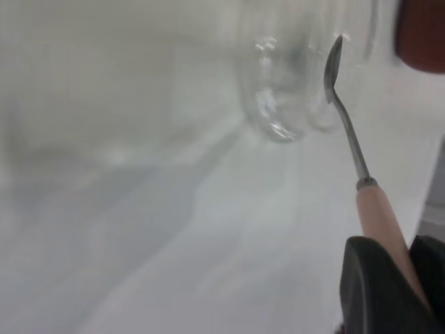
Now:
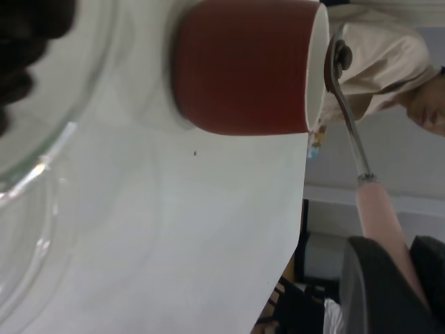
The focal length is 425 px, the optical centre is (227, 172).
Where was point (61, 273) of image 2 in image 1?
[312, 138]
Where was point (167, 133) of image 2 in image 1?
[379, 61]
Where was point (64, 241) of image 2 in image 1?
[319, 111]
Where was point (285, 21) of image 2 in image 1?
out of view
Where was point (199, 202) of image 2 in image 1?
[378, 141]
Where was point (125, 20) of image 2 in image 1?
out of view
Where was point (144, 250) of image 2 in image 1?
[346, 157]
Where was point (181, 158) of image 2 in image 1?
[379, 91]
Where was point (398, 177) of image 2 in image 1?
out of view
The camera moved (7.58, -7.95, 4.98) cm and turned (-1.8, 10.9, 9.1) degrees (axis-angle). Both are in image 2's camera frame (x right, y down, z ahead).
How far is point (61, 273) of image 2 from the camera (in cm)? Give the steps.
In image 1: (312, 138)
Lens distortion: small
With the camera's turn undone = (312, 138) rotated by (1.8, -10.9, -9.1) degrees = (223, 119)
Shift in x = 223 - 61 = 162 px
Pixels from centre = 223 - 227 = -4 px
Depth = (focal length · move right - pixels from centre · move ahead) / shift = (425 · 7.58 - (-4) · 4.98) / 162 = (3221.5 - (-19.92)) / 162 = 3241.42 / 162 = 20.0 cm
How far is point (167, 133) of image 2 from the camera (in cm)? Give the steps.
In image 1: (379, 61)
Lens distortion: small
With the camera's turn undone = (379, 61) rotated by (1.8, -10.9, -9.1) degrees = (274, 36)
Shift in x = 274 - 167 = 107 px
Pixels from centre = 274 - 227 = 47 px
Depth = (focal length · move right - pixels from centre · move ahead) / shift = (425 · 7.58 - 47 · 4.98) / 107 = (3221.5 - 234.06) / 107 = 2987.44 / 107 = 27.9 cm
